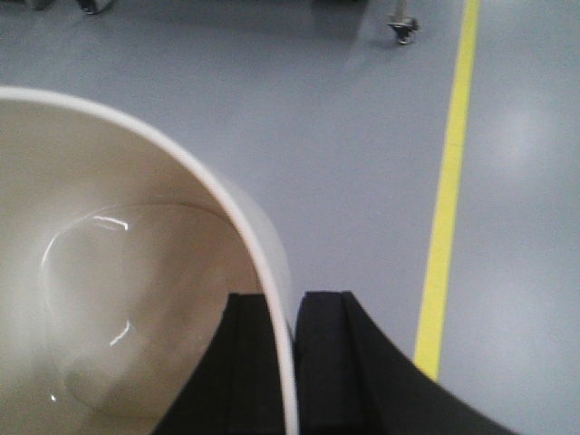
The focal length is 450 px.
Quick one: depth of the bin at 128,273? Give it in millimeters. 193
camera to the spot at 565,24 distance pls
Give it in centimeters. 180.4
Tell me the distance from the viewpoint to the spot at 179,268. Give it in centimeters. 19.3
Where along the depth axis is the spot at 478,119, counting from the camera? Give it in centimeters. 152.1
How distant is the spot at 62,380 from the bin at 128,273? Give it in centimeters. 4.8
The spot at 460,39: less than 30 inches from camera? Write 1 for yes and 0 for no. 0
